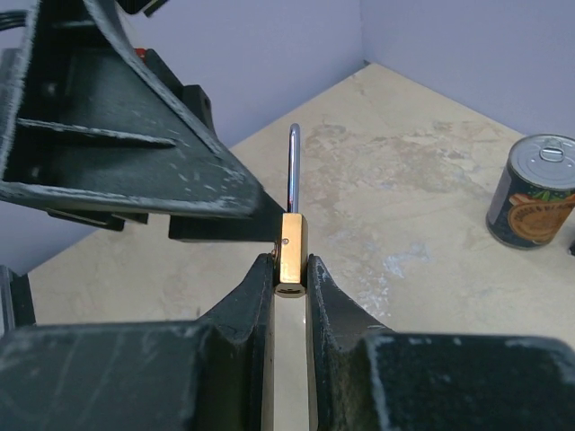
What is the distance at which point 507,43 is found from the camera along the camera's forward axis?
452 millimetres

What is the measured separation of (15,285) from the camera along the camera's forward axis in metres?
0.527

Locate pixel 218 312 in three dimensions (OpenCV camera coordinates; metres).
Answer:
(-0.018, 0.022, 0.086)

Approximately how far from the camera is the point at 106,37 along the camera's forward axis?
121 millimetres

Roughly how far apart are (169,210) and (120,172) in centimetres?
2.3

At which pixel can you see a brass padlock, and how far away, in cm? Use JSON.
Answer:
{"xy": [292, 247], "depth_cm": 12.6}

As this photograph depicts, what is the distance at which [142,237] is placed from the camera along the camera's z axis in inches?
20.92

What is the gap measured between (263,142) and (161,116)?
0.493 m

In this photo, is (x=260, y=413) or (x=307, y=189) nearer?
(x=260, y=413)

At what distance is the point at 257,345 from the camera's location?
0.222 feet

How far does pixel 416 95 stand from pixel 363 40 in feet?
0.566

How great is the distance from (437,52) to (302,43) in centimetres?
22.3

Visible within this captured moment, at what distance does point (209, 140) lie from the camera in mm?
119

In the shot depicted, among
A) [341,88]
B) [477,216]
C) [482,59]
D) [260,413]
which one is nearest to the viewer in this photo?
[260,413]

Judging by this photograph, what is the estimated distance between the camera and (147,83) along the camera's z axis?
0.122 metres

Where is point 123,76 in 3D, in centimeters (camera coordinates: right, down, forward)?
(-6.1, -5.2, 12.5)

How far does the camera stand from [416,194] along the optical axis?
477 millimetres

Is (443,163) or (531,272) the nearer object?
(531,272)
